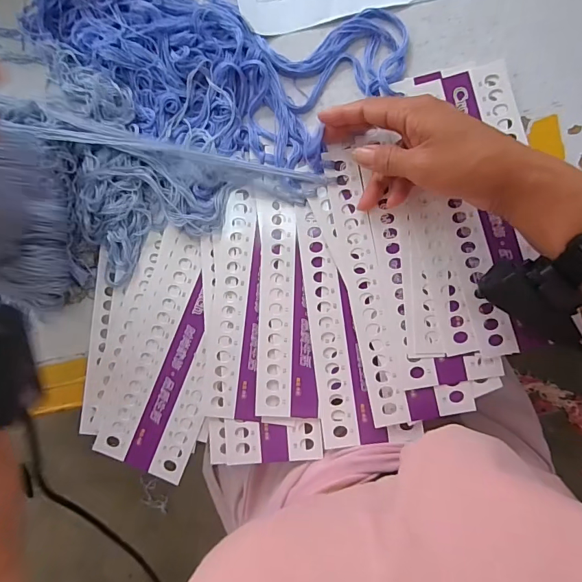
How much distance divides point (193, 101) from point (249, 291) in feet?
0.606

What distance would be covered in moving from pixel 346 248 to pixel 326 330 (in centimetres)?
7.4

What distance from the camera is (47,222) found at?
1.131 feet

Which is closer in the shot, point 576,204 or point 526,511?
point 526,511

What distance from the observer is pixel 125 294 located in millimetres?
380

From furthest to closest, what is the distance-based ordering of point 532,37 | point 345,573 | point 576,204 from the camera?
1. point 532,37
2. point 576,204
3. point 345,573

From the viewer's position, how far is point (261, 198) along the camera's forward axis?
36.3cm

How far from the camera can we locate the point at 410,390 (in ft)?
1.119

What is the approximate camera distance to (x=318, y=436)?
357 millimetres

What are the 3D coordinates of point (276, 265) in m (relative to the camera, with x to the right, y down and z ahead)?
(-0.013, -0.023, 0.361)

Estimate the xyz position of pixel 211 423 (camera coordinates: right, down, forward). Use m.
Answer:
(-0.071, 0.118, 0.367)

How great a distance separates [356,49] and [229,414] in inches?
13.73

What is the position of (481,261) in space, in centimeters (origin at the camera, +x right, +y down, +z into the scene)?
(16.1, -2.6, 33.5)

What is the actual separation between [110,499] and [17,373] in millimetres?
1041

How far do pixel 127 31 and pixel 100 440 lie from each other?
37.5 centimetres

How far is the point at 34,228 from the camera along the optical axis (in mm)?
337

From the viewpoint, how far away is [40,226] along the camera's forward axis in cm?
34.1

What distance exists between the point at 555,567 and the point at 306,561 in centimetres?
10.7

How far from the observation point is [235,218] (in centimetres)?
36.5

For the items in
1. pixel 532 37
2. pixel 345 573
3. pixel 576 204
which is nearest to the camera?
pixel 345 573

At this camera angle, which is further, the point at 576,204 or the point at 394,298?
the point at 394,298

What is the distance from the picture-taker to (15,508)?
282mm

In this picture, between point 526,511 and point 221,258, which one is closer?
point 526,511
